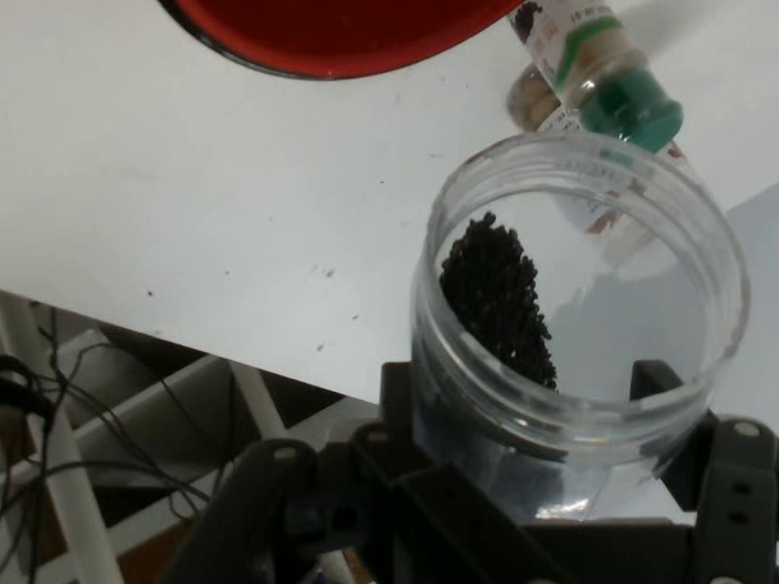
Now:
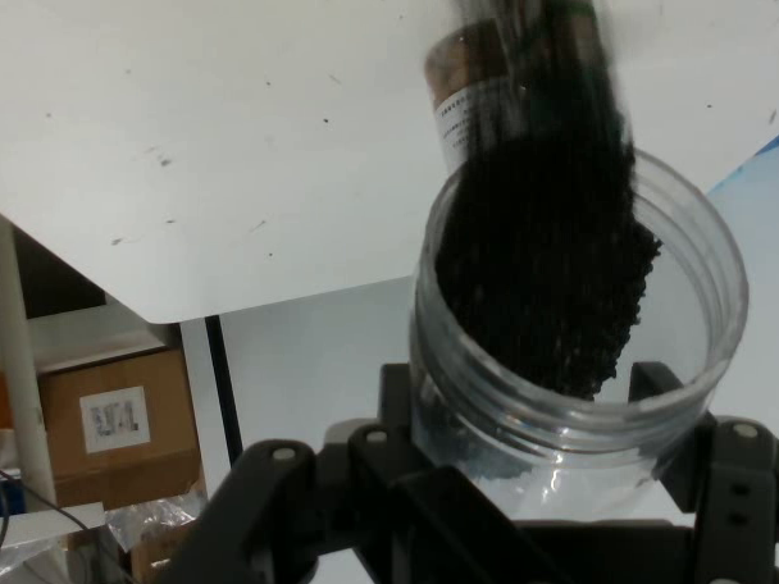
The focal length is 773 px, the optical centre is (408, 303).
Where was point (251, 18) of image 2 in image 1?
[345, 140]
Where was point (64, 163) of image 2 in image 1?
[254, 303]
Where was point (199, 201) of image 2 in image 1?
[370, 292]
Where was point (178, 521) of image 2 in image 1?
hidden
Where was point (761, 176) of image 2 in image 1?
out of view
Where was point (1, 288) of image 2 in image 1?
[259, 409]
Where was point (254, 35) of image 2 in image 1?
[353, 151]
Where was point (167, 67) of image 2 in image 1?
[297, 203]
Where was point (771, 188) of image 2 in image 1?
out of view
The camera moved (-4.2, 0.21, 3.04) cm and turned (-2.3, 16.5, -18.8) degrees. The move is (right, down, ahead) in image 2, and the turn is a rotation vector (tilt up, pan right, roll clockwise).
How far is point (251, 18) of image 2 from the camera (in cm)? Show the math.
Same point in image 1: (345, 140)
Lens distortion: small
With the camera's turn undone = (345, 140) rotated by (2.3, -16.5, 18.8) degrees = (179, 47)
Shift in x = 179 - 251 = -72 px
Pixels from centre = 179 - 408 = -229 px
Depth = (focal length * move right - pixels from centre * move ahead) / shift = (773 * (-4.2) - (-229) * 3.04) / (-72) = (-3246.6 - (-696.16)) / (-72) = -2550.44 / (-72) = 35.4 cm
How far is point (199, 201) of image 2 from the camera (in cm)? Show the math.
Same point in image 1: (370, 292)
Lens distortion: small
With the camera's turn undone = (370, 292) rotated by (2.3, -16.5, 18.8) degrees = (152, 210)
Shift in x = 152 - 199 = -47 px
Pixels from centre = 152 - 408 = -256 px
Depth = (focal length * move right - pixels from centre * move ahead) / shift = (773 * (-4.2) - (-256) * 3.04) / (-47) = (-3246.6 - (-778.24)) / (-47) = -2468.36 / (-47) = 52.5 cm
